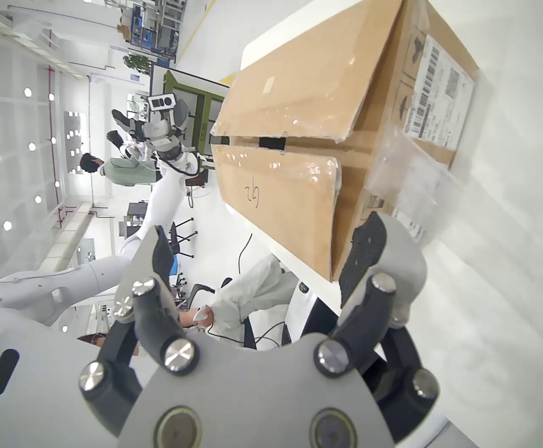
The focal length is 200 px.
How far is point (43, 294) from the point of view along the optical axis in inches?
16.25

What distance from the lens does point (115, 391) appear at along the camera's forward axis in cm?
5.4

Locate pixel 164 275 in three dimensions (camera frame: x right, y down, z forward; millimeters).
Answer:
(-48, 28, 98)

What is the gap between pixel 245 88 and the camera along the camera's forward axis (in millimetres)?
291

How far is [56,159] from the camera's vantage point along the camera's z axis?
4.804 m

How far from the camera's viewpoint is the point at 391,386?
0.201ft

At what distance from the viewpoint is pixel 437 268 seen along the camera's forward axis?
0.245 metres

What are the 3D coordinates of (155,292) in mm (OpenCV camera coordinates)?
(-42, 29, 78)

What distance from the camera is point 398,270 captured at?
7.2 cm

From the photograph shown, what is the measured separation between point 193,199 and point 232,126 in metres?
3.818

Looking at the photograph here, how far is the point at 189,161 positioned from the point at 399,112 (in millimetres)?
509

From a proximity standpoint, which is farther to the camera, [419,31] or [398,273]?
[419,31]

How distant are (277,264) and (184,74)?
1776mm

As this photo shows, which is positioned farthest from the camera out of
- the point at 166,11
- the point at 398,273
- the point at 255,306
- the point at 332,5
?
the point at 166,11

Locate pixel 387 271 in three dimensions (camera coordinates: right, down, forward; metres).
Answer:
(0.046, 0.020, 0.073)

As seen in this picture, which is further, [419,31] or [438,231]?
[438,231]

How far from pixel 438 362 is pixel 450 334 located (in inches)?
1.78

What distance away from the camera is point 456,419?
215mm

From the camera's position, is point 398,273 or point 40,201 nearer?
point 398,273

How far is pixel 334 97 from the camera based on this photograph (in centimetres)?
15.1

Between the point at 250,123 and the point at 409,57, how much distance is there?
179 mm

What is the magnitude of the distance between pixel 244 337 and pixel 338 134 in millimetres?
1081

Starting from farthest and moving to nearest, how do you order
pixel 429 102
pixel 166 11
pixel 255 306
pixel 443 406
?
pixel 166 11 > pixel 255 306 > pixel 443 406 > pixel 429 102
